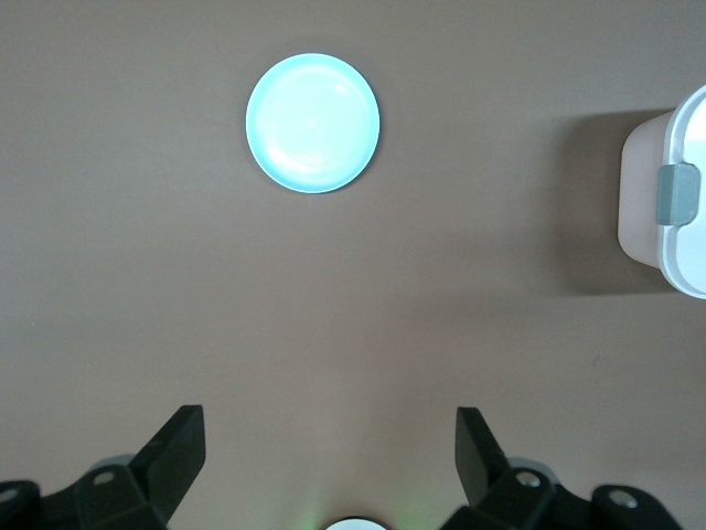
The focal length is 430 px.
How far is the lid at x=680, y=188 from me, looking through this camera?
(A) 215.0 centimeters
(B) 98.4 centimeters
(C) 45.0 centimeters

(C) 45.0 centimeters

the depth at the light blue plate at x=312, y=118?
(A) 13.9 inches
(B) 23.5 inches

(B) 23.5 inches

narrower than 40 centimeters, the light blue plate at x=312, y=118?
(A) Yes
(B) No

(A) Yes

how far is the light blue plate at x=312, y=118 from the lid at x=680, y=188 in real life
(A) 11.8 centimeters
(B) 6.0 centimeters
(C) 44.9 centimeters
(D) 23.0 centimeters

(C) 44.9 centimeters

